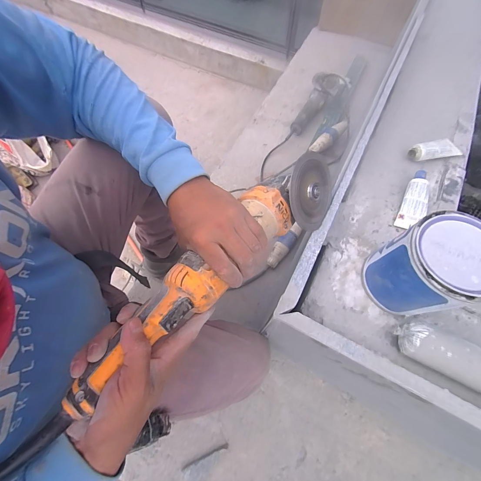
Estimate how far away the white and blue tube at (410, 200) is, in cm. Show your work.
Endpoints: (425, 171), (403, 229)
Real size ≈ 10.2 cm
Apparent size = √((425 - 403)² + (229 - 171)²) = 62 px
Focal length ≈ 260 px
Distance = focal length · real size / apparent size = 260 · 10.2 / 62 = 42.8 cm
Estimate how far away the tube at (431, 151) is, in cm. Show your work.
Endpoints: (407, 154), (458, 147)
Real size ≈ 9.3 cm
Apparent size = √((458 - 407)² + (154 - 147)²) = 51 px
Distance = focal length · real size / apparent size = 260 · 9.3 / 51 = 47.4 cm
